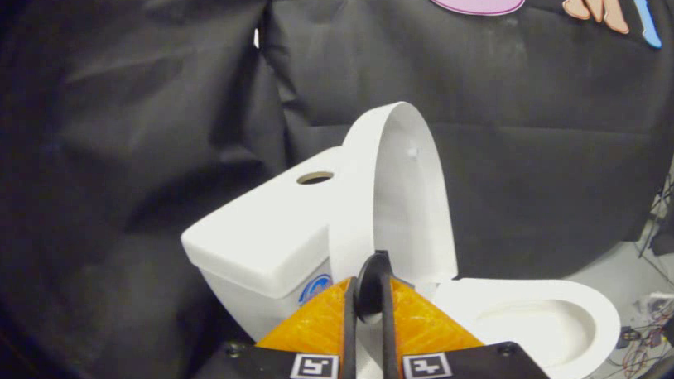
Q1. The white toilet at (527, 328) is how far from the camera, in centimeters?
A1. 37.2 cm, roughly.

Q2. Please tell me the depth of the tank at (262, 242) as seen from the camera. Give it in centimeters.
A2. Roughly 19.6 cm.

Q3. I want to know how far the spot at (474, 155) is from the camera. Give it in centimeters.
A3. Maybe 56.6 cm.

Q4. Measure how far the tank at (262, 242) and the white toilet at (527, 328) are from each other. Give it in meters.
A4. About 0.536 m.

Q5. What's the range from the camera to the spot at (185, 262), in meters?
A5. Looks like 0.300 m.

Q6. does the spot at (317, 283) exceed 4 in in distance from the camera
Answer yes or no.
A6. yes

